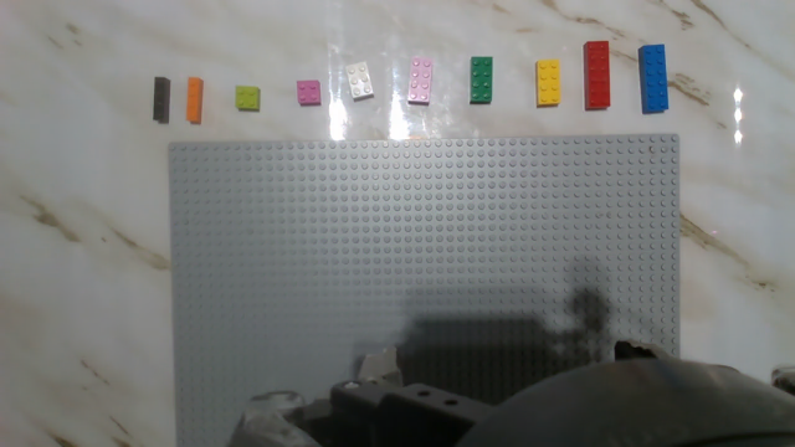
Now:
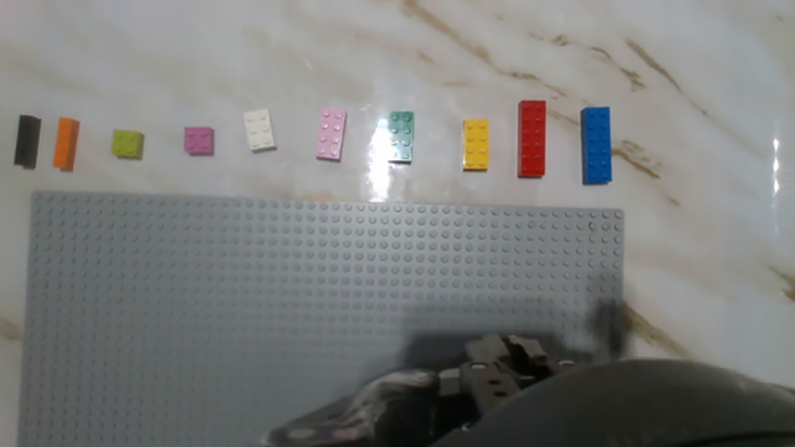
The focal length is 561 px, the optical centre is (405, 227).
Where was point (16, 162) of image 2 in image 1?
[154, 117]
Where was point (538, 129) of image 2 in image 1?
[603, 66]
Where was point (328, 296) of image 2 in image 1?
[425, 220]
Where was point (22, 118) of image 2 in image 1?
[157, 79]
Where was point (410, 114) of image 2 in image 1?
[489, 59]
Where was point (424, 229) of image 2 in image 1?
[504, 159]
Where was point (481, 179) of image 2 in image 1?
[553, 113]
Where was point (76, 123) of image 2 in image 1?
[201, 82]
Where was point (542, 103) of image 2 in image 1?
[605, 43]
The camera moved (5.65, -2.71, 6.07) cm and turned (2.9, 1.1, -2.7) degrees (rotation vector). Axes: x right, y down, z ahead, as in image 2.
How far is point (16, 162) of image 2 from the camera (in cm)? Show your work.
In image 1: (154, 117)
Lens distortion: small
Without the rotation = (154, 117) rotated by (-2.9, -1.1, 2.7) degrees = (148, 133)
Disparity in x = 148 - 16 = 132 px
Pixels from centre = 148 - 405 = -257 px
Depth = (focal length * move right - pixels from centre * move ahead) / disparity = (561 * 5.65 - (-257) * 6.07) / 132 = (3169.65 - (-1559.99)) / 132 = 4729.64 / 132 = 35.8 cm
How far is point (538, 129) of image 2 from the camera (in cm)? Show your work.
In image 1: (603, 66)
Lens distortion: small
Without the rotation = (603, 66) rotated by (-2.9, -1.1, 2.7) degrees = (595, 106)
Disparity in x = 595 - 538 = 57 px
Pixels from centre = 595 - 405 = 190 px
Depth = (focal length * move right - pixels from centre * move ahead) / disparity = (561 * 5.65 - 190 * 6.07) / 57 = (3169.65 - 1153.3) / 57 = 2016.35 / 57 = 35.4 cm
